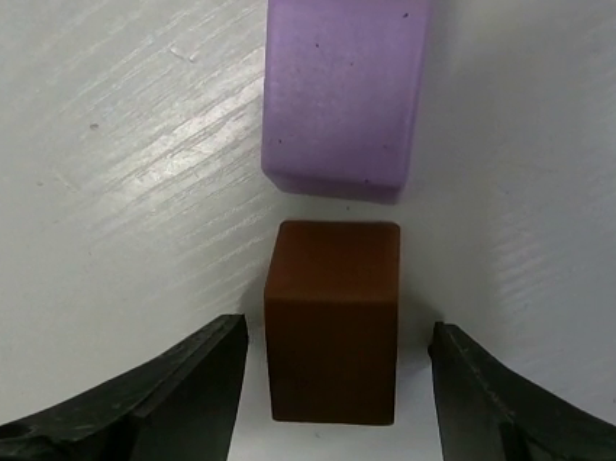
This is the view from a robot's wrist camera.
Considering only straight-line distance, is the brown cuboid block at x=334, y=296 within 60 millimetres of the gripper's fingertips?
A: Yes B: No
A
Would the purple block at x=344, y=76 come within reach after the fingertips travel 40 millimetres straight toward it?
A: No B: Yes
A
